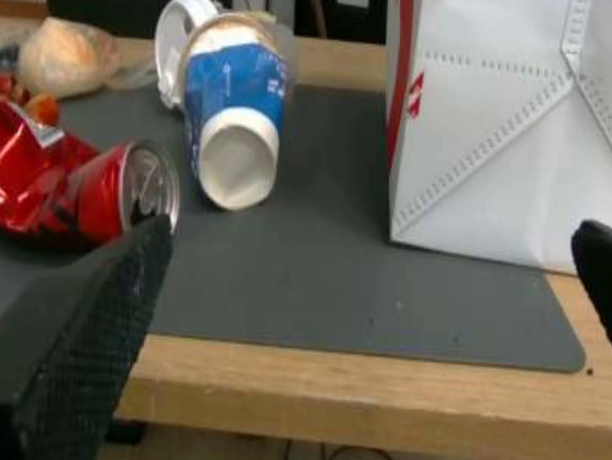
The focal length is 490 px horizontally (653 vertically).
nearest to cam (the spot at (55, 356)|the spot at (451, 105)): the spot at (55, 356)
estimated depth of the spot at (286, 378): 246 mm
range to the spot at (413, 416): 236 mm
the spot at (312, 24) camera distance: 2692 mm
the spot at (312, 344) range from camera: 262 mm
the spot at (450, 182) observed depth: 315 mm
